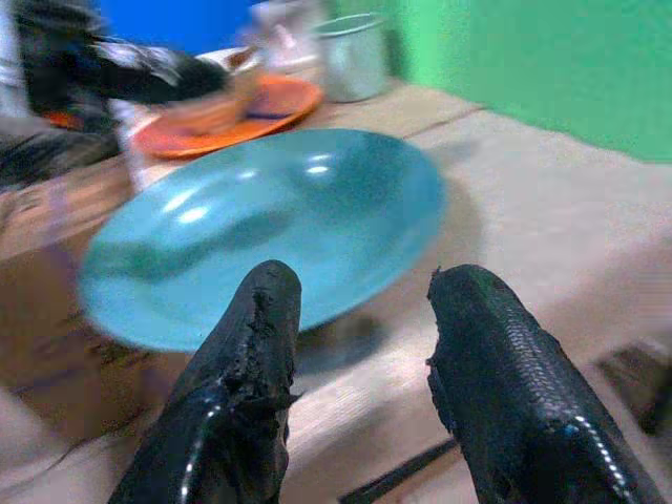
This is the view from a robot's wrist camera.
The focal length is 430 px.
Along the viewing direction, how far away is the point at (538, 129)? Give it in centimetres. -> 35
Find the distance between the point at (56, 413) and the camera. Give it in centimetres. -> 89
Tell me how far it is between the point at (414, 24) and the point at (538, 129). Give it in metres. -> 0.19
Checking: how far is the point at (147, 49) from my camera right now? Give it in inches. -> 7
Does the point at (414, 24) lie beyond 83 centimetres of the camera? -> no
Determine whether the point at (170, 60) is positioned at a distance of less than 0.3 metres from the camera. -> yes
